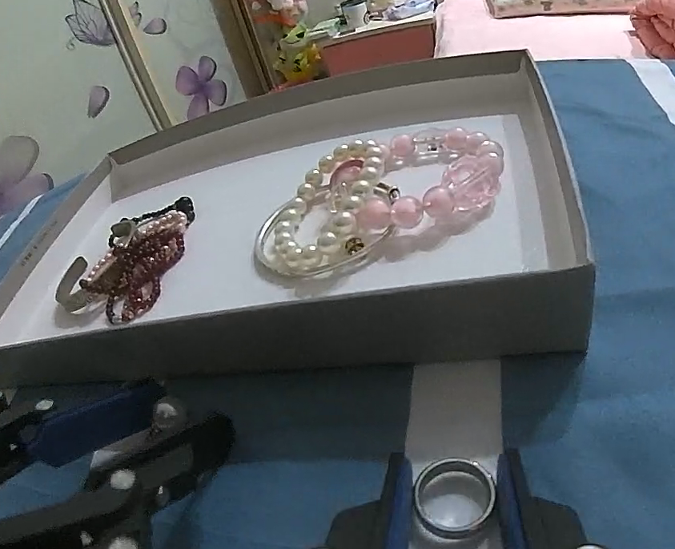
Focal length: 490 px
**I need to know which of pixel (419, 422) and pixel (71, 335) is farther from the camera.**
Pixel (71, 335)

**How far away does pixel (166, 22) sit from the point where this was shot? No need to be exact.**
62 in

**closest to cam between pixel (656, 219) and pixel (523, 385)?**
Pixel (523, 385)

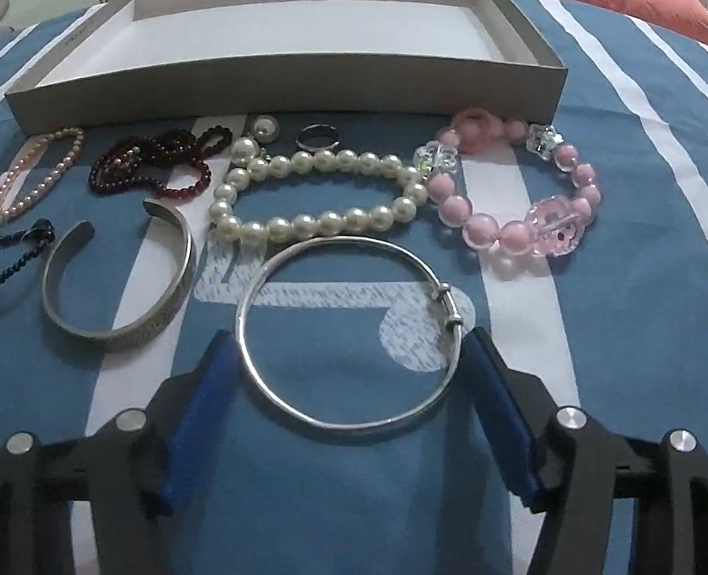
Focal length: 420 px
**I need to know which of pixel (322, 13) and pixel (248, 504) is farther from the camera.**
Pixel (322, 13)

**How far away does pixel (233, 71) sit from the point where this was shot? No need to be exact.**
7 in

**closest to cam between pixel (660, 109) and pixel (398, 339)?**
Pixel (398, 339)

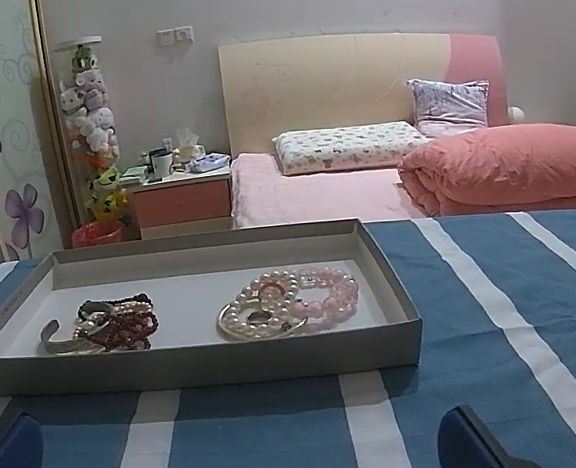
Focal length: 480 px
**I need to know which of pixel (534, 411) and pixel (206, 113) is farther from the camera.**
Pixel (206, 113)

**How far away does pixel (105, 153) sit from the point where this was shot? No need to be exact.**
84 in

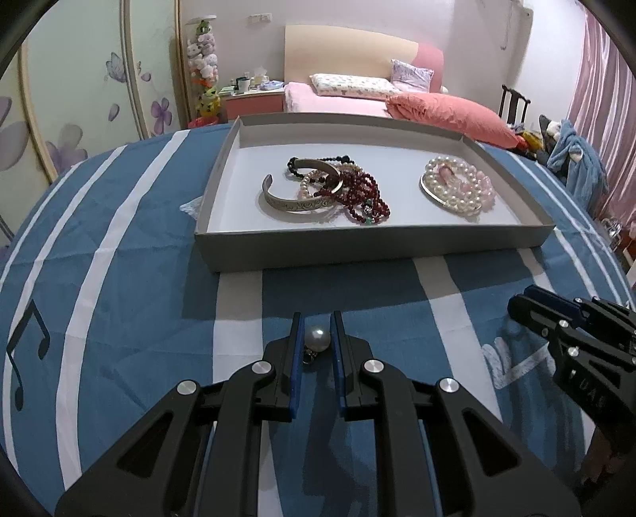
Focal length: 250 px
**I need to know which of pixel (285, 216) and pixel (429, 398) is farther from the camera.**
Pixel (285, 216)

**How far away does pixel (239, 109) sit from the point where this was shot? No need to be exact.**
60 in

